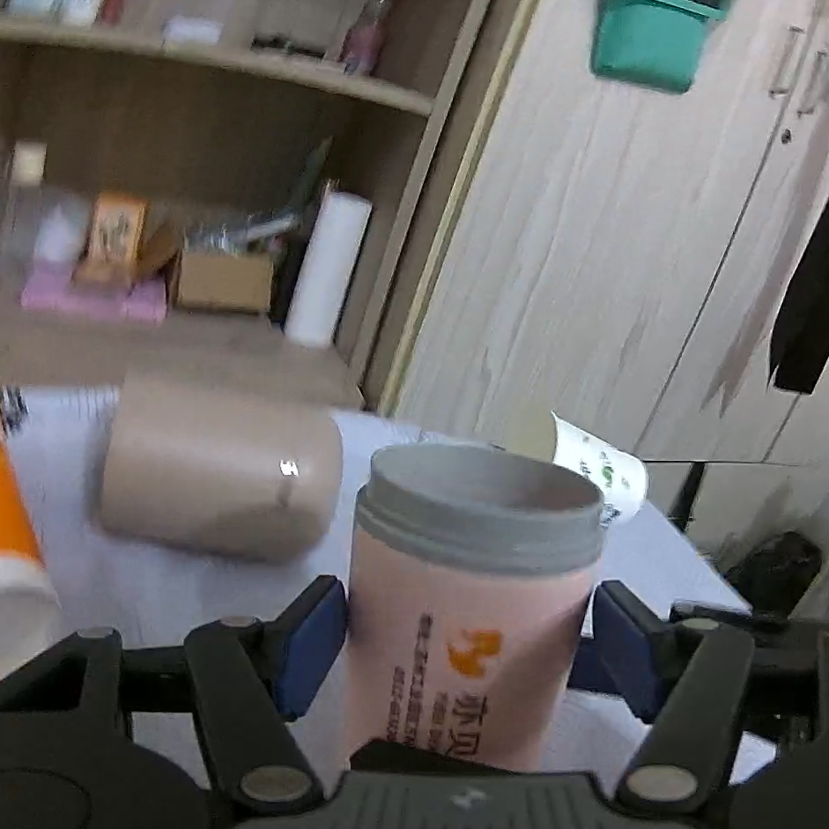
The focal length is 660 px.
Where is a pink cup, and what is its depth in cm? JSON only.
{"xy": [478, 550], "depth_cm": 12.0}
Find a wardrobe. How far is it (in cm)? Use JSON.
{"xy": [615, 251], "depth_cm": 70.7}
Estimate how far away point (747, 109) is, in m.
0.665
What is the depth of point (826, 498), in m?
1.322
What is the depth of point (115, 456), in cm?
23.5
